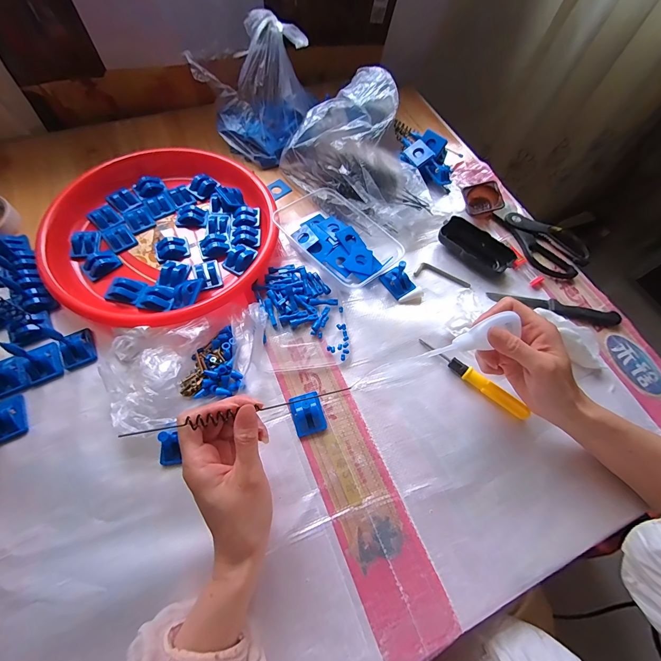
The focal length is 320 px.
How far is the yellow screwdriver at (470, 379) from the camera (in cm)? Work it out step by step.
Edges: (419, 340), (528, 417)
True span parallel to the image plane ~ 16.1 cm
Span in the image = sqrt((528 - 419)**2 + (417 - 340)**2) = 133 px
Distance from the camera = focal length * true span / span in the image = 320 * 16.1 / 133 = 38.7 cm
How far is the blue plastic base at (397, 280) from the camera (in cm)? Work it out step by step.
Edges: (379, 280), (405, 262)
True span parallel to the image plane ~ 4.3 cm
Span in the image = sqrt((405 - 379)**2 + (280 - 262)**2) = 32 px
Distance from the camera = focal length * true span / span in the image = 320 * 4.3 / 32 = 43.0 cm
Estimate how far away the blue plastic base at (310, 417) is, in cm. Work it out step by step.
Edges: (301, 395), (313, 434)
True span parallel to the image plane ~ 4.6 cm
Span in the image = sqrt((313 - 301)**2 + (434 - 395)**2) = 41 px
Distance from the camera = focal length * true span / span in the image = 320 * 4.6 / 41 = 35.9 cm
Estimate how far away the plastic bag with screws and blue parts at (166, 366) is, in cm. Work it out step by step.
Edges: (98, 369), (262, 338)
True span parallel to the image plane ~ 19.0 cm
Span in the image = sqrt((262 - 98)**2 + (369 - 338)**2) = 167 px
Distance from the camera = focal length * true span / span in the image = 320 * 19.0 / 167 = 36.4 cm
